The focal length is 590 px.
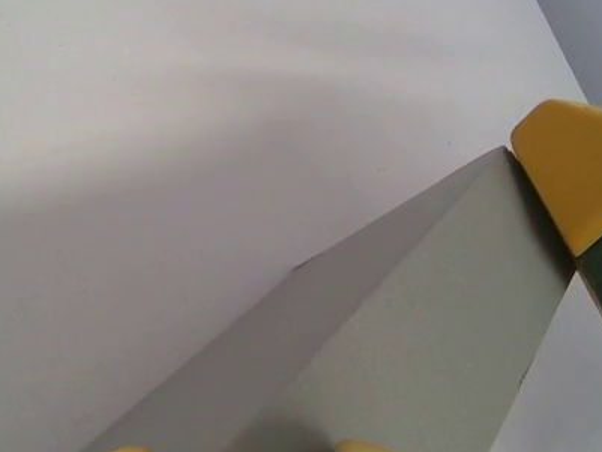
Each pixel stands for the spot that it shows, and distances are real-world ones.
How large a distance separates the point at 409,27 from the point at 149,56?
20.5 cm

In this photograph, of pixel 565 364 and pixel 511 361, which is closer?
pixel 511 361

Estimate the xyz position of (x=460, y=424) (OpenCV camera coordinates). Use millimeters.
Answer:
(31, 39, 116)

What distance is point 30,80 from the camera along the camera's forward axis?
190 millimetres

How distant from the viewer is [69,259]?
17.6 centimetres

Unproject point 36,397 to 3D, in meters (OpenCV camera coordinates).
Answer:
(-0.073, 0.047, 0.154)

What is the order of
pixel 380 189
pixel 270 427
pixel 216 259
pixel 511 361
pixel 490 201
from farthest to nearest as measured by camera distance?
pixel 380 189, pixel 216 259, pixel 490 201, pixel 511 361, pixel 270 427

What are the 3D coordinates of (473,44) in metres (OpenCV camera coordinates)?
(0.120, -0.127, 0.438)

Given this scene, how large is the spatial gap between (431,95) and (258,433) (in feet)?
1.038

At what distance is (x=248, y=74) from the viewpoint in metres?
0.265

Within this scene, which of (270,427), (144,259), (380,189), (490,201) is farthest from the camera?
(380,189)

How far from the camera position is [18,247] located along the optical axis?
0.167m

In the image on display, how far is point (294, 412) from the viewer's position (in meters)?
0.089

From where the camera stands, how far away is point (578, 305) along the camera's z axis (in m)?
0.389

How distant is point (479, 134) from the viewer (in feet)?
1.282

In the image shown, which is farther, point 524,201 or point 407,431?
point 524,201

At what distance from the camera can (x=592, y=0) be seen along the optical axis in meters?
0.622

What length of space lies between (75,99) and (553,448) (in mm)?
285

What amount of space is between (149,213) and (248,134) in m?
0.067

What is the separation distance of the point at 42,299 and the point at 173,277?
0.046 m

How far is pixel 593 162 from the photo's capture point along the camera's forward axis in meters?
0.166

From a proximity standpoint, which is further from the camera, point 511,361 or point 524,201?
point 524,201
